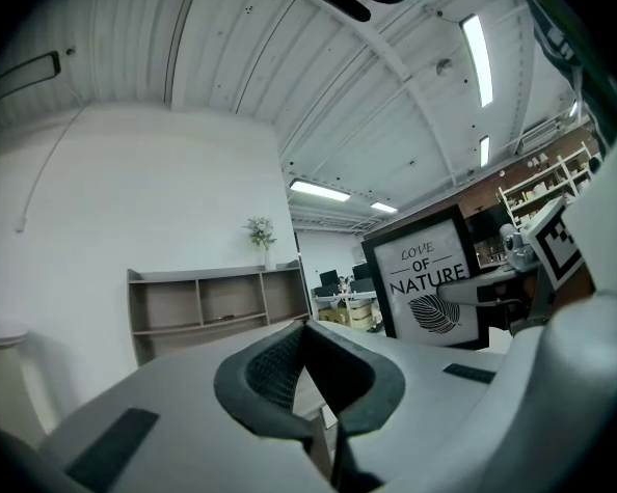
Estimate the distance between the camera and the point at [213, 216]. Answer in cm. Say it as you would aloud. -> one hundred fourteen centimetres
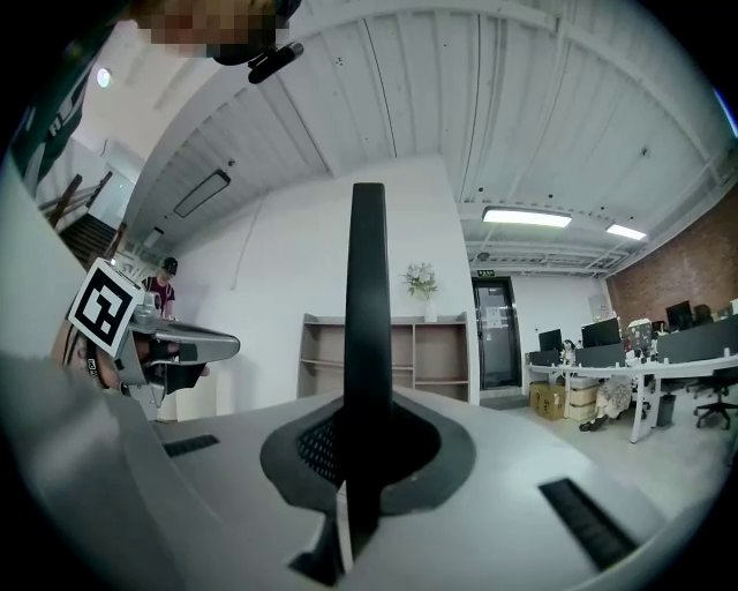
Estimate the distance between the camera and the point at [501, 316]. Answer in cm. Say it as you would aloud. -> four hundred fourteen centimetres
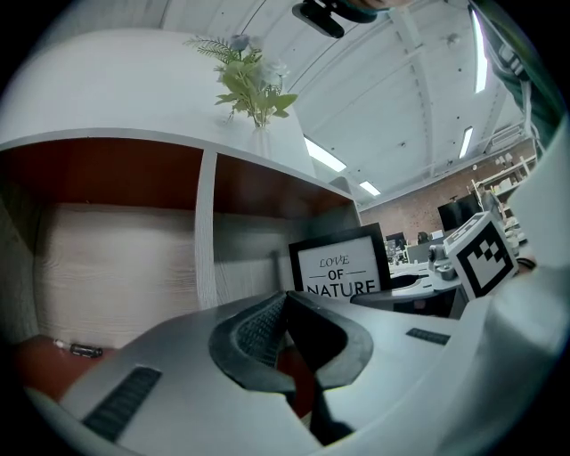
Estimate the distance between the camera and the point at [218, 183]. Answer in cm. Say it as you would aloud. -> nineteen centimetres
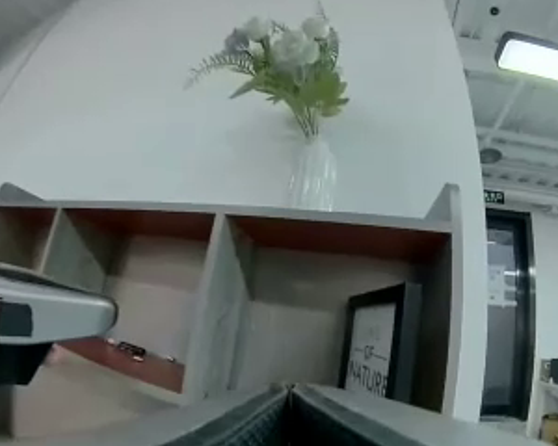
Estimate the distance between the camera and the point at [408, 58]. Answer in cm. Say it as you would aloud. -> sixty-seven centimetres
